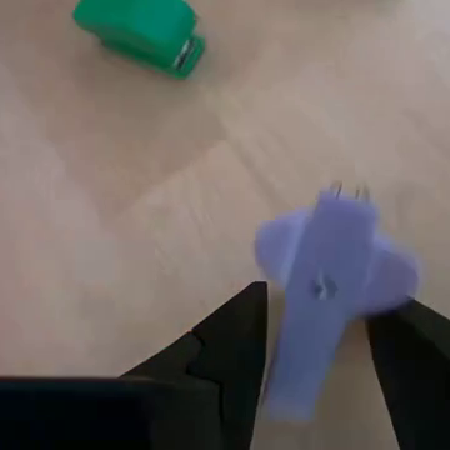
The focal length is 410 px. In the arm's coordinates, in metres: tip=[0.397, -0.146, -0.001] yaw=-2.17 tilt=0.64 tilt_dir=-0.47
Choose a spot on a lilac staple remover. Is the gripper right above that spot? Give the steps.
Lilac staple remover: at (325, 268)
Going straight down, the gripper lands at: (316, 299)
Error right in the picture ~ 0.003 m
Error up in the picture ~ 0.004 m
Picture right, in the arm's axes = (cos(yaw), sin(yaw)) = (cos(-2.17), sin(-2.17)) = (-0.564, -0.826)
Picture up, in the arm's axes = (-sin(yaw), cos(yaw)) = (0.826, -0.564)
Move = error right * picture right + error up * picture up = 0.003 * (-0.564, -0.826) + 0.004 * (0.826, -0.564) = (0.002, -0.005) m
New position = tip + move = (0.397, -0.146) + (0.002, -0.005) = (0.399, -0.151) m
Length of the move = sqrt(0.002**2 + (-0.005)**2) = 0.005 m
Lined up (within 0.02 m)? 0.005 < 0.02, so yes
